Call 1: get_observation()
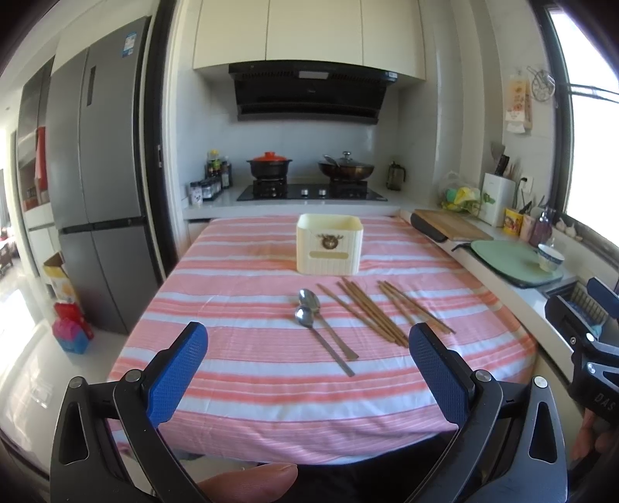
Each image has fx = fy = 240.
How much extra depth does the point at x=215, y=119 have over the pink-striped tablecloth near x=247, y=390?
About 99.3 cm.
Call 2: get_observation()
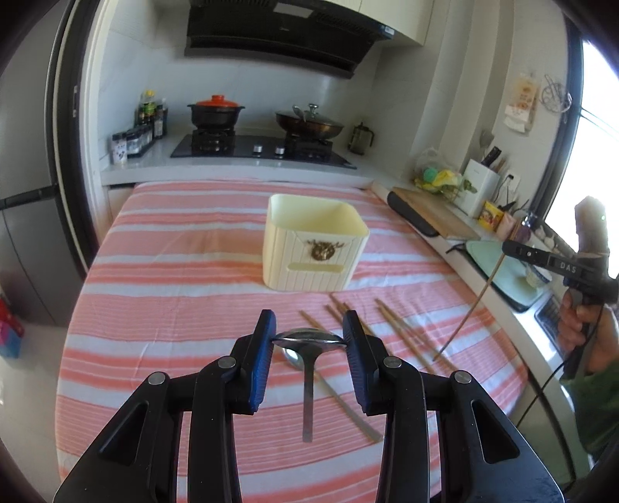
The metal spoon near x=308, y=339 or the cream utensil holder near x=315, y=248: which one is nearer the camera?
The metal spoon.
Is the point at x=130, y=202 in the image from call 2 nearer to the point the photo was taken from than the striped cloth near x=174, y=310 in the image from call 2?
No.
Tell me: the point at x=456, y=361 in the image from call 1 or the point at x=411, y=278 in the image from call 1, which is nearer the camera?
The point at x=456, y=361 in the image from call 1.
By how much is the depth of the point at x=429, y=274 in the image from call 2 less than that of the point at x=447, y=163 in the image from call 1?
51.7 cm.
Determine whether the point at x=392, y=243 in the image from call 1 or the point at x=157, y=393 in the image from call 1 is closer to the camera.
The point at x=157, y=393 in the image from call 1.
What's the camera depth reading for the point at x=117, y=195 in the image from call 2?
About 61.2 cm.
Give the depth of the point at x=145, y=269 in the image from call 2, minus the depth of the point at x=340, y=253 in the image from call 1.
-21.7 cm.
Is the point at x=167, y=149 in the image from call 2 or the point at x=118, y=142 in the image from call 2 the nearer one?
The point at x=118, y=142 in the image from call 2.
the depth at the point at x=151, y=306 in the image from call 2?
About 31.5 cm.
